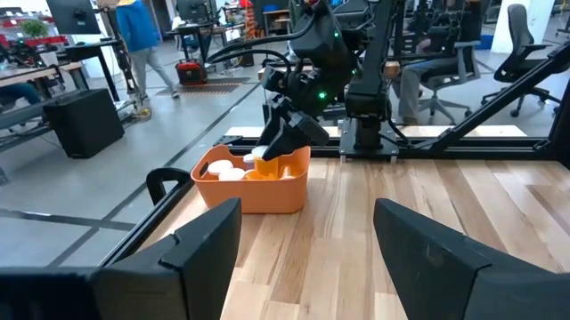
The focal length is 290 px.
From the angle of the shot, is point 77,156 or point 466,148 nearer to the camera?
point 466,148

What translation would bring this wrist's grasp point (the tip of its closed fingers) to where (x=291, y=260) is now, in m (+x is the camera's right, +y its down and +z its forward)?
(-0.003, 0.118, 0.296)

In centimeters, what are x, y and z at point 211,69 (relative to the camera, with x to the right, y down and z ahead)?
(-142.5, -175.7, 544.2)

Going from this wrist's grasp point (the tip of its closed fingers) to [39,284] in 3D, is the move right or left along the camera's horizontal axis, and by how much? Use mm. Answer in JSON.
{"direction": "left", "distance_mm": 39}

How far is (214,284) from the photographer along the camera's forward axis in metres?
0.077

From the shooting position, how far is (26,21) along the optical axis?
294.8 cm

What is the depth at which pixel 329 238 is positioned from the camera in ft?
1.429

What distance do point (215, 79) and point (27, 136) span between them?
2954 mm

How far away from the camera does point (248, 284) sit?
376mm

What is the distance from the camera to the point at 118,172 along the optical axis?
2.511 metres

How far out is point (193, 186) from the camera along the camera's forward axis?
60.3 centimetres

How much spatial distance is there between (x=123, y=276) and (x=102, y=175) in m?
2.916

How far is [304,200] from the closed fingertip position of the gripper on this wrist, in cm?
39.2

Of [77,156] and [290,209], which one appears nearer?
[290,209]

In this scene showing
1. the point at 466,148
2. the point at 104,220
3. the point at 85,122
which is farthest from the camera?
the point at 85,122

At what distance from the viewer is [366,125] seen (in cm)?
61.2

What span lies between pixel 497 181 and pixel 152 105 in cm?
446.6

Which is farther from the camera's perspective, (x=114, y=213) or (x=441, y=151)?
(x=114, y=213)

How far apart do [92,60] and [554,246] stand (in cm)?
452.4

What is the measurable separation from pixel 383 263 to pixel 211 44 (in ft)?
19.039

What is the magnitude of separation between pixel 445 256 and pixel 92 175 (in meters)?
3.004

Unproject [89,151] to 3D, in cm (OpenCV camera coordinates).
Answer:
(-193.6, -10.8, 280.4)

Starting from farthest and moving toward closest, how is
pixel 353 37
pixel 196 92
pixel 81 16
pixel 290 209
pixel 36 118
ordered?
pixel 196 92, pixel 81 16, pixel 36 118, pixel 290 209, pixel 353 37

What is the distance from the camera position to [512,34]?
2.548 m

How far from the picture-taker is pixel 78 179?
2467mm

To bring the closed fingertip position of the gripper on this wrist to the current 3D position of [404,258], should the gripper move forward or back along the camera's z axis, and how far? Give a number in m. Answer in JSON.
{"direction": "back", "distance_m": 0.025}

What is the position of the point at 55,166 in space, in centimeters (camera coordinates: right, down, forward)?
(-220.7, 4.0, 272.3)
